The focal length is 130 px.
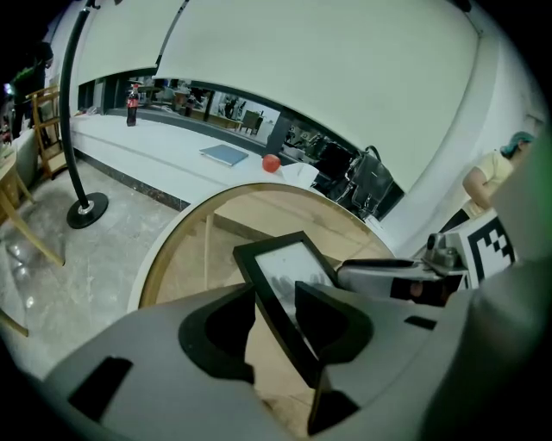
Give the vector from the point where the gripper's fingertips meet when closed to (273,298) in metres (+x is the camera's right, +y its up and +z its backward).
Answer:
(-0.010, -0.021, -0.003)

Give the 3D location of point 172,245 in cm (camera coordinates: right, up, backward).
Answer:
(-11.4, -2.8, -12.0)

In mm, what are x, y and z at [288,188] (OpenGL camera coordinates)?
(36, 91, -367)

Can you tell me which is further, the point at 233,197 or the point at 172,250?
the point at 233,197

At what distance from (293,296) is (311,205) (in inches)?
12.33

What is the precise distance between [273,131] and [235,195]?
0.518 metres

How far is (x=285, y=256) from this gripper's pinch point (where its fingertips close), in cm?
4.7

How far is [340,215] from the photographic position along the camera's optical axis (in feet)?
1.409

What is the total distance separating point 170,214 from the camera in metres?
0.630

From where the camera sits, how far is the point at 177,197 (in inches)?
23.45

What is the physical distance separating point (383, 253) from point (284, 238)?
16.47 inches

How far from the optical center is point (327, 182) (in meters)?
0.700

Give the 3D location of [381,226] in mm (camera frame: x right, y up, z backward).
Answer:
(723, -48, -752)

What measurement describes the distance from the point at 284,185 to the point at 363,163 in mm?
408

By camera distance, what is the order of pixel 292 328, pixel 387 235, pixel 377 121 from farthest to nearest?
pixel 387 235
pixel 377 121
pixel 292 328

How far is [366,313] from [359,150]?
2.443ft

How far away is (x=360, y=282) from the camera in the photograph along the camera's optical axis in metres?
0.111

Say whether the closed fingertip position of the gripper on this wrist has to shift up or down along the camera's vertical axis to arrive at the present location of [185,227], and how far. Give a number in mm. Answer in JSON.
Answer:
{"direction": "up", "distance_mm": 44}

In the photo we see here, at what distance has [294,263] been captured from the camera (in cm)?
15.3

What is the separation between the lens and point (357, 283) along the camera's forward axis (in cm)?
11.3

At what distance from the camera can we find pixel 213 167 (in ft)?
1.556

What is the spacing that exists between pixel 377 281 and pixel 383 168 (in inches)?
25.57

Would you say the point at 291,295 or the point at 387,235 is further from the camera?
the point at 387,235

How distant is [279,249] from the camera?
159 millimetres

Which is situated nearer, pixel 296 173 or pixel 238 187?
pixel 238 187

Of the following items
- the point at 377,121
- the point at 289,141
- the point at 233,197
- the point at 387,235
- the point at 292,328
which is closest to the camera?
the point at 292,328

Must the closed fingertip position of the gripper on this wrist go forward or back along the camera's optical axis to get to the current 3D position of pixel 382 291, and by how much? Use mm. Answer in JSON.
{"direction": "back", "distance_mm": 18}
